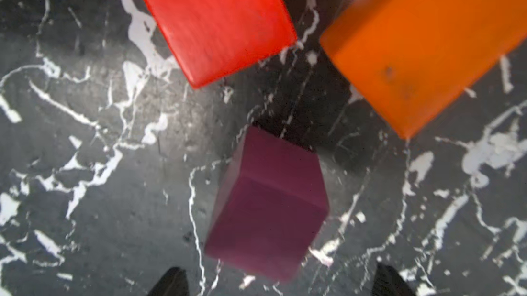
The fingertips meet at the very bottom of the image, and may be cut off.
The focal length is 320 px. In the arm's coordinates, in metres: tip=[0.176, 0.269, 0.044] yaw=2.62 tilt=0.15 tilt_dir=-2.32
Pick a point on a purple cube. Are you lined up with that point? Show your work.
Purple cube: pixel (269, 207)
Where the gripper would land: (301, 274)
Gap right in the picture ≈ -0.010 m
Gap up in the picture ≈ 0.023 m
Picture right, in the arm's axes = (cos(yaw), sin(yaw)) = (cos(2.62), sin(2.62)) = (-0.867, 0.498)
Picture up, in the arm's axes = (-sin(yaw), cos(yaw)) = (-0.498, -0.867)
Move = gap right * picture right + gap up * picture up = -0.010 * (-0.867, 0.498) + 0.023 * (-0.498, -0.867) = (-0.003, -0.025) m
Goal = tip + move = (0.176, 0.269) + (-0.003, -0.025) = (0.173, 0.244) m
Distance to move = sqrt((-0.003)^2 + (-0.025)^2) = 0.025 m
Lined up (within 0.02 m)? 0.025 >= 0.02, so no
